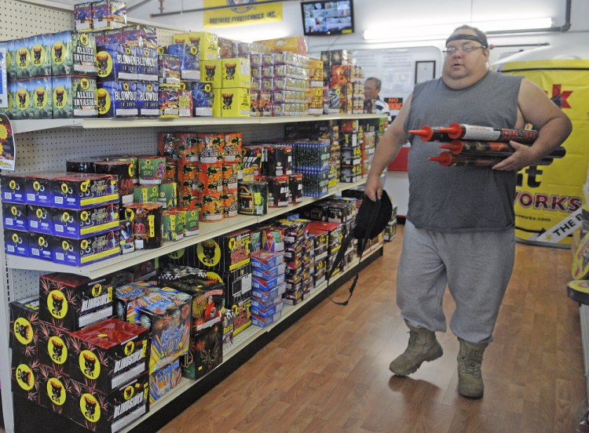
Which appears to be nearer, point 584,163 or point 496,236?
point 496,236

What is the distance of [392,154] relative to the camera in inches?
116

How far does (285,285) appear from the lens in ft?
11.4

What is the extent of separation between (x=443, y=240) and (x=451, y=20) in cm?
498

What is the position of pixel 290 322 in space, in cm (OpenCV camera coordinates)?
(-3, 73, 367)

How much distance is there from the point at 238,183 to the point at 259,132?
109 centimetres

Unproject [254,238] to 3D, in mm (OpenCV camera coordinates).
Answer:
(-248, 135, 3340)

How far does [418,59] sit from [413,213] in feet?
15.8

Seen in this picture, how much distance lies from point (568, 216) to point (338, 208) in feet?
9.87

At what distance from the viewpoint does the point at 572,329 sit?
3684mm

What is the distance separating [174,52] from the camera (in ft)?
9.05

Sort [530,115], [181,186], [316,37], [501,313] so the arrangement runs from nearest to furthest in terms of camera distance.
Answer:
[530,115] < [181,186] < [501,313] < [316,37]

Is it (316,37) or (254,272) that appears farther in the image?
(316,37)

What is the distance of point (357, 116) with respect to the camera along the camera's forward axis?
15.3 feet

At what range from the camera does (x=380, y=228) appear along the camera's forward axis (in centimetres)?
314

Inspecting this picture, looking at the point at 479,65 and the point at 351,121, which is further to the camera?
the point at 351,121

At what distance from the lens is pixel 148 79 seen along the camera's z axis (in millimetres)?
2328

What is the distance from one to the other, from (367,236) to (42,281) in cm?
171

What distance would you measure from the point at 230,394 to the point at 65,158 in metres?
1.44

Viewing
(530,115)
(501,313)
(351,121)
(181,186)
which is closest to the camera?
(530,115)

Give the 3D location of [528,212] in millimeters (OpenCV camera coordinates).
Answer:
(2660, -40, 6074)

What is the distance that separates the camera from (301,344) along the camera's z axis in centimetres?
339

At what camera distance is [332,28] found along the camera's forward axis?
735cm
